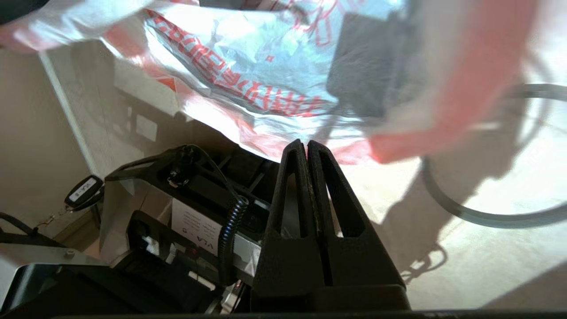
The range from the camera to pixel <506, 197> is 0.476 m.
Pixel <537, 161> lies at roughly 0.428 m from the camera.
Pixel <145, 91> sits 0.697 m from the camera.
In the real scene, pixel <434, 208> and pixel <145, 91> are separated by 0.692 m, point to point.
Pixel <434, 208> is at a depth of 0.545 m.
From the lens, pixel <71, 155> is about 0.972 m away.
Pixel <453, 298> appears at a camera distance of 0.639 m.
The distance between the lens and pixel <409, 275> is 0.669 m.
